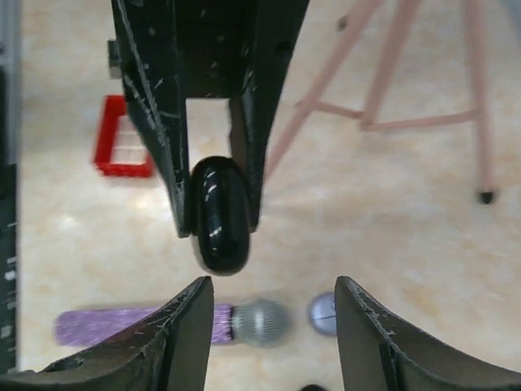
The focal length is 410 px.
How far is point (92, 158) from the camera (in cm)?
51.8
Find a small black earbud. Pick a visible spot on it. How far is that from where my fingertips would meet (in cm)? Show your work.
Where the fingertips would meet: pixel (274, 286), depth ~ 14.9 cm
Small black earbud: pixel (219, 201), depth ~ 16.8 cm
Forward = object depth - fingertip depth = 16.8 - 14.9 = 1.9 cm
Right of the fingertips ~ -2.3 cm
Down from the fingertips ~ -3.2 cm
Straight-line distance = sqrt(forward**2 + right**2 + down**2) = sqrt(1.9**2 + (-2.3)**2 + (-3.2)**2) = 4.4 cm
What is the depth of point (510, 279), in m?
0.474
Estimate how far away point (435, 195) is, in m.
0.505
